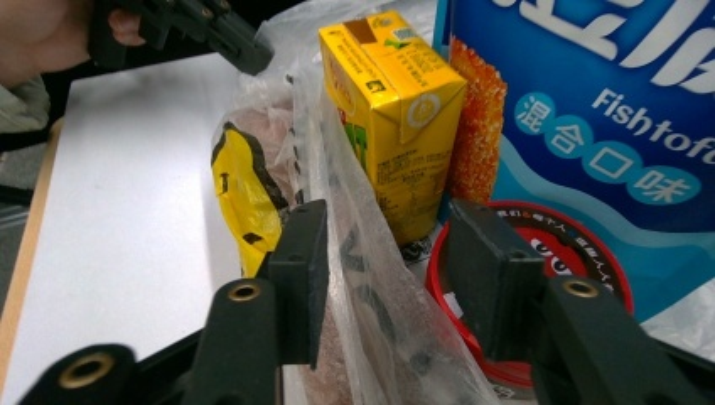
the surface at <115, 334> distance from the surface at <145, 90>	9 in
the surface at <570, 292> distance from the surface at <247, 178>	6 in
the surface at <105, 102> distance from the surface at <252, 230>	10 in
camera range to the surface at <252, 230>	6 in
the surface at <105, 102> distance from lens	13 in
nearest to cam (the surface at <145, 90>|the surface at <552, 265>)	The surface at <552, 265>
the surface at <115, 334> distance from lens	8 in
